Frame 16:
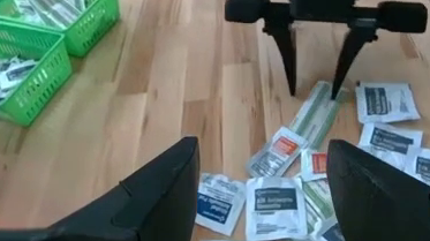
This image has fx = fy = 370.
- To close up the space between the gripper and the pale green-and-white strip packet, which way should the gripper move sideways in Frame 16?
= right
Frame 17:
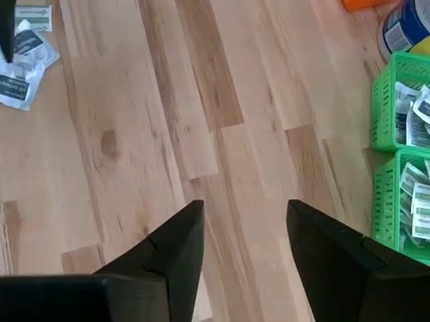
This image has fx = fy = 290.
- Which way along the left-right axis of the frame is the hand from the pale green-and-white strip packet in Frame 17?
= right
